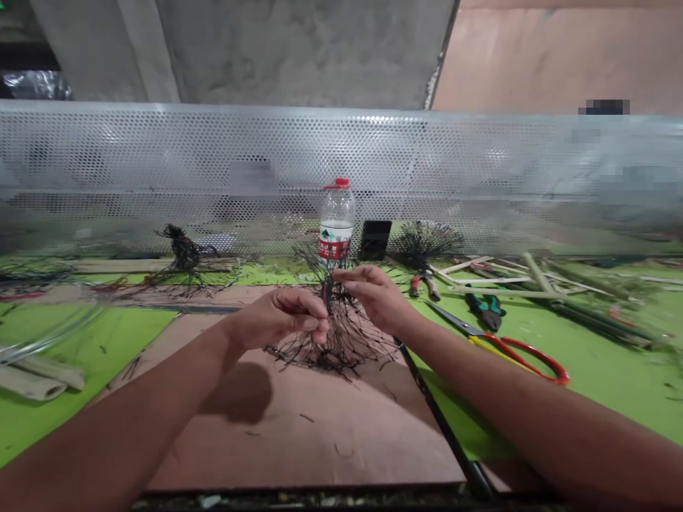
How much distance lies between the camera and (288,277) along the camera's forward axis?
60.3 cm

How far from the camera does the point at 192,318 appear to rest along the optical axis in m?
0.416

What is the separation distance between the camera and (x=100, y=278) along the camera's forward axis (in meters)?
0.529

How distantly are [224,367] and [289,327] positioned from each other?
0.101 metres

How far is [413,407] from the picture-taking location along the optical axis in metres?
0.292

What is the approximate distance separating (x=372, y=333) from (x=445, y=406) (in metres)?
0.152

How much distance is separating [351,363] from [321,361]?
1.78 inches

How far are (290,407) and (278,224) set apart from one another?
0.927 m

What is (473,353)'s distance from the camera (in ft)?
0.916

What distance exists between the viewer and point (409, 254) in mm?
700

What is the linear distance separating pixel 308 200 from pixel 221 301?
28.92 inches

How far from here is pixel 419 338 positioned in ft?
0.991

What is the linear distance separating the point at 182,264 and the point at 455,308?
25.65 inches

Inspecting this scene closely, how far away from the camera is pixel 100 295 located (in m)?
0.469

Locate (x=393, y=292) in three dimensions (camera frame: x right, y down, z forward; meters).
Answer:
(0.070, 0.067, 0.330)

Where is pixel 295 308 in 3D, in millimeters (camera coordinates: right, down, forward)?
(-57, 85, 271)

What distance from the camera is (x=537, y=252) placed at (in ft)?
3.103

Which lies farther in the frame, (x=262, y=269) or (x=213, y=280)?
(x=262, y=269)

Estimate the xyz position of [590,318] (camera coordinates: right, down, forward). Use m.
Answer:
(0.498, 0.166, 0.522)
